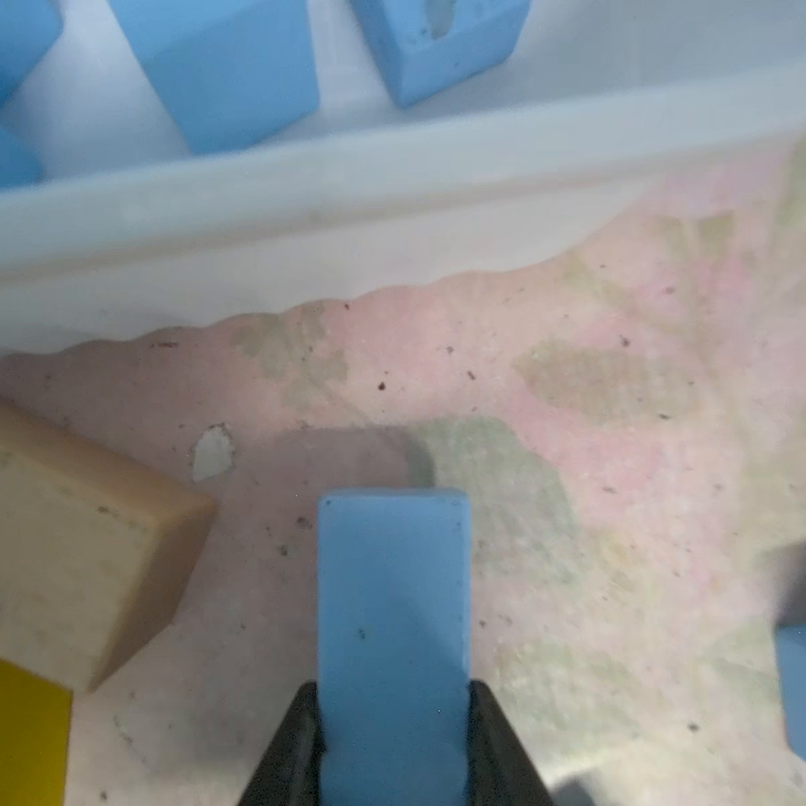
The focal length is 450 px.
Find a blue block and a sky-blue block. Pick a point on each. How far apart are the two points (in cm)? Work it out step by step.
Blue block: pixel (226, 54), depth ≈ 7.9 cm
Sky-blue block: pixel (391, 535), depth ≈ 8.3 cm
Offset in the image plane ≈ 8.5 cm
Depth offset = 8.3 − 7.9 = 0.4 cm
Straight-line distance = √(offset in the image plane² + depth offset²) = √(8.5² + 0.4²) = 8.5 cm
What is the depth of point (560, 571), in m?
0.102
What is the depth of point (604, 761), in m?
0.103
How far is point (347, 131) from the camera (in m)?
0.098
